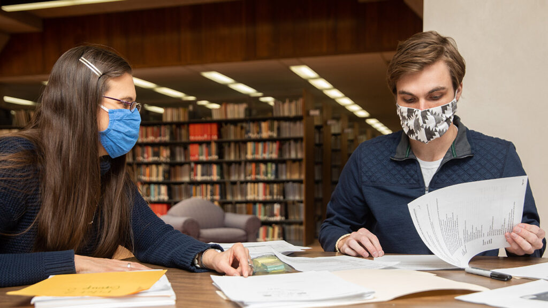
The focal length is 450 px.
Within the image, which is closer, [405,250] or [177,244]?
[177,244]

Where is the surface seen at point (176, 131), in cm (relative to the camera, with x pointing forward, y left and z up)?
(728, 159, 36)

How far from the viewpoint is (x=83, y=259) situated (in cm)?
100

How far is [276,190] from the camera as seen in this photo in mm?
6906

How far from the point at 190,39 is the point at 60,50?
2.04m

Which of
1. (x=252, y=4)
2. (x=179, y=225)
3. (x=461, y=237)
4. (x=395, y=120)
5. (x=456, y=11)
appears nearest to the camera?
(x=461, y=237)

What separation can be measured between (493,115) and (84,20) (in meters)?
6.24

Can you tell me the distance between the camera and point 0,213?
1029 millimetres

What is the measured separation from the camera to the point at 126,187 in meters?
1.41

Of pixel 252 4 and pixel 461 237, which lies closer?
pixel 461 237

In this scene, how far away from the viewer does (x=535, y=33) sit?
6.22ft

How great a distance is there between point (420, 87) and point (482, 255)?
0.59 m

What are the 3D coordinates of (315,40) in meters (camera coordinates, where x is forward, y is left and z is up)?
(5.89, -0.55, 1.50)

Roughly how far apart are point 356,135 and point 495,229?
31.1 ft

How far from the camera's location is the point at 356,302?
2.43 feet

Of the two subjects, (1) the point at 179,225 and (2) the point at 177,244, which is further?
(1) the point at 179,225

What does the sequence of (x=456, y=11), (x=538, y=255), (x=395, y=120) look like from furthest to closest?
(x=395, y=120)
(x=456, y=11)
(x=538, y=255)

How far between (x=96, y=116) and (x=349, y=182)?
3.01 ft

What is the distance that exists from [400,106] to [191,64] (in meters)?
5.16

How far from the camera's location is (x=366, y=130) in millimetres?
13203

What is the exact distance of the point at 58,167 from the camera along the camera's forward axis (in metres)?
1.16

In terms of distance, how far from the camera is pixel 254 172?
7000 mm

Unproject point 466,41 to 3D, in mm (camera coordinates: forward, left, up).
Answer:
(1997, -860, 504)
